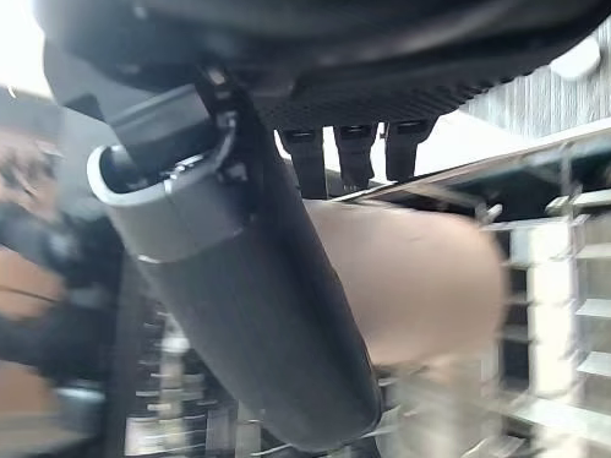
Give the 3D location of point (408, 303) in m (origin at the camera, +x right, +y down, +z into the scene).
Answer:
(0.040, 0.029, 0.142)

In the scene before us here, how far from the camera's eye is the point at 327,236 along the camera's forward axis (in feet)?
0.427

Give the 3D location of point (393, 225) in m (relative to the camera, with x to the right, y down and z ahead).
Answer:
(0.034, -0.001, 0.144)

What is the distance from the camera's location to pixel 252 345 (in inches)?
2.61

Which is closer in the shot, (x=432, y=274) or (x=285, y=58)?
(x=285, y=58)

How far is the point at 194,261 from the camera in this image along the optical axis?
0.058 meters

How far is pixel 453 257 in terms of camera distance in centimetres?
15.3

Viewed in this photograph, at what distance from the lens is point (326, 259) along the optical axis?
2.85 inches

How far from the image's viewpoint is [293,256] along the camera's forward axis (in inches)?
2.46

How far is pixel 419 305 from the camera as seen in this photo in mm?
145

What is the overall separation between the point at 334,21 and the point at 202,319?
0.162 feet

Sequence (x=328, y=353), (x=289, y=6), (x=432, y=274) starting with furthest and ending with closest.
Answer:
(x=432, y=274) > (x=328, y=353) > (x=289, y=6)

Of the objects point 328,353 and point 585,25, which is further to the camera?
point 328,353

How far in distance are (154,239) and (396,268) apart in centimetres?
10.1

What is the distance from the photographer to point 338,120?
0.255ft

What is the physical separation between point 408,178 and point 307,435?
91 millimetres

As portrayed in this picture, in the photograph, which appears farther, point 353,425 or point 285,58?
point 353,425

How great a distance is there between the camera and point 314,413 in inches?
3.05

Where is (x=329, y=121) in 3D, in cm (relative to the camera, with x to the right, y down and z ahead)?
(0.5, -2.3, 7.9)

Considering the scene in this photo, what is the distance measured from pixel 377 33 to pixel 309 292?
0.041 m

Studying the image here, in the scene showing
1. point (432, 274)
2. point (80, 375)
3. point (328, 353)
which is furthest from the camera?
point (80, 375)

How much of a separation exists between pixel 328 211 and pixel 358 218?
1.3 centimetres
